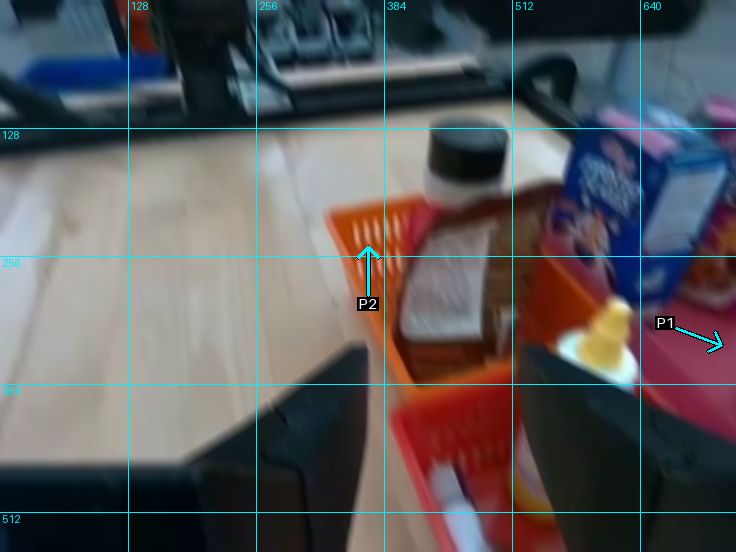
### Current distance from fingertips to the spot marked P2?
23.1 cm

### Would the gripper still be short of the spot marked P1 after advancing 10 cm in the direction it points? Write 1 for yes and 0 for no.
1

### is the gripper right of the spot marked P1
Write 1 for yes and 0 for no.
0

